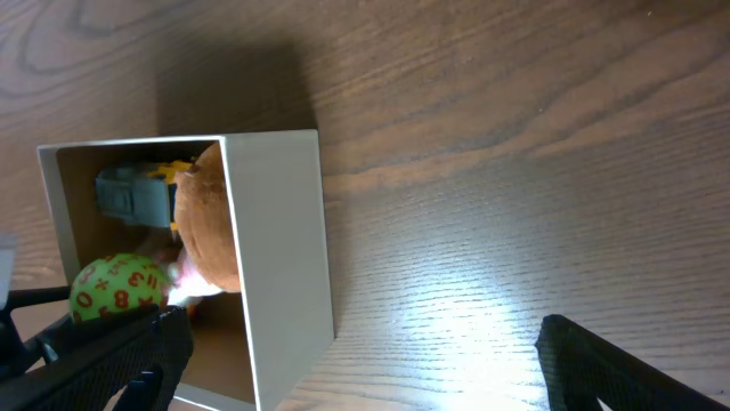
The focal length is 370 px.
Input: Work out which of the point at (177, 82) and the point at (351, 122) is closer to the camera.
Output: the point at (351, 122)
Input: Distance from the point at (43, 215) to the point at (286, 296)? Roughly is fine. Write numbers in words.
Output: sixteen inches
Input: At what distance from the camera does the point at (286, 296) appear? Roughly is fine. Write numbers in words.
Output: ten inches
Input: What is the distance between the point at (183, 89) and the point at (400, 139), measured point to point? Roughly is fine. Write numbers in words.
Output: eight inches
